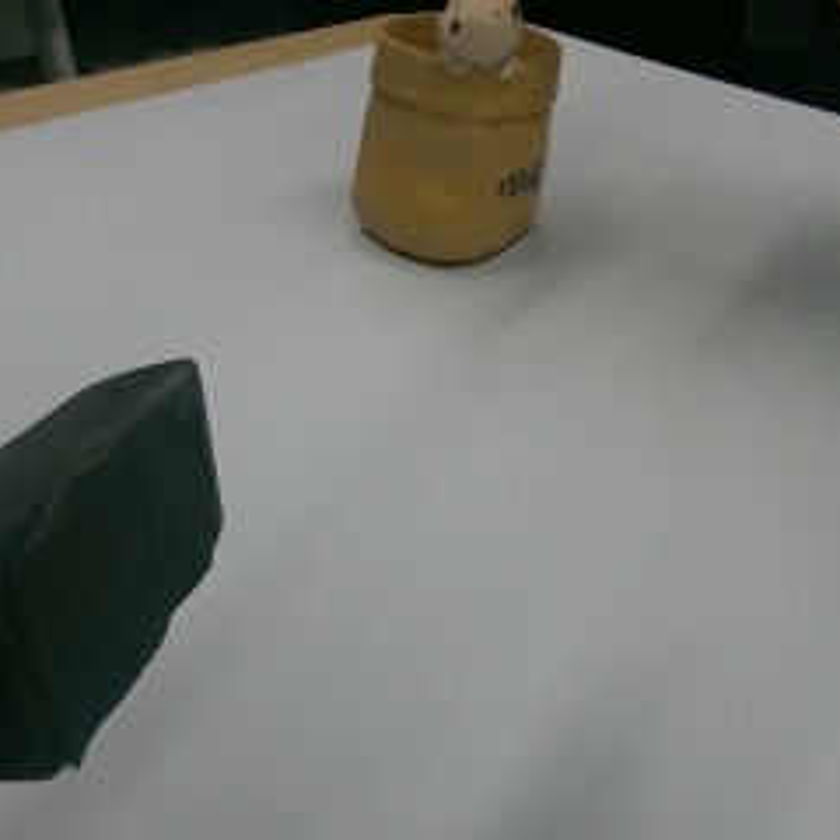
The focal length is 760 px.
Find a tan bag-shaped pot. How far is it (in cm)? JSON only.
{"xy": [456, 134], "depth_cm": 27.9}
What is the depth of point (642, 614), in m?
0.20
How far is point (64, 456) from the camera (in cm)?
6.7
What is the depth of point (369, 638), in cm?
17.9
